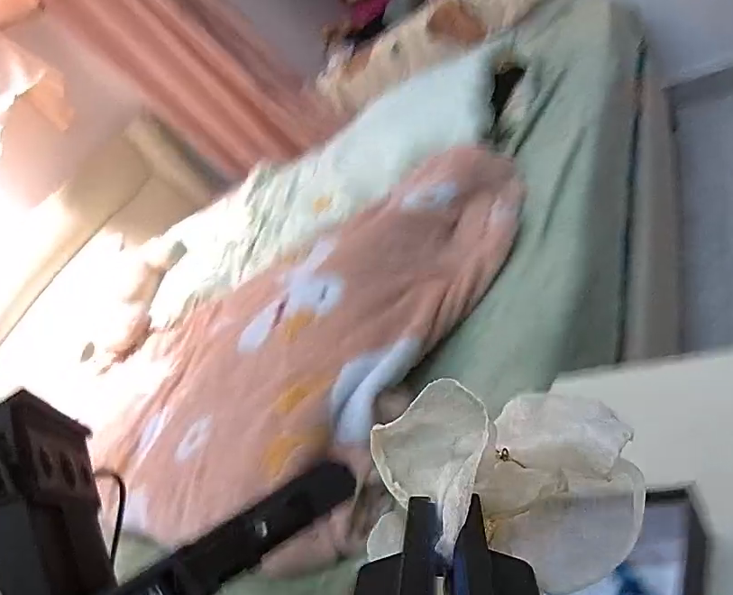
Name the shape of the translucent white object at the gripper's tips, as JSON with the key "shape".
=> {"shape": "flower-like"}
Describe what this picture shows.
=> A black gripper holds a translucent white flower-like ornament in front of a bed with a pink patterned blanket and green bedding.
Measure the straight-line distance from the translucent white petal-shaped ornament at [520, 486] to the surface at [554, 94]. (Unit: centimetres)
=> 94.9 cm
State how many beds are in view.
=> There is one bed in view.
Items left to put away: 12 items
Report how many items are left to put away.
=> There are 12 items left to put away.
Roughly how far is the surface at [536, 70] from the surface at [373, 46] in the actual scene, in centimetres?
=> 103.5 cm
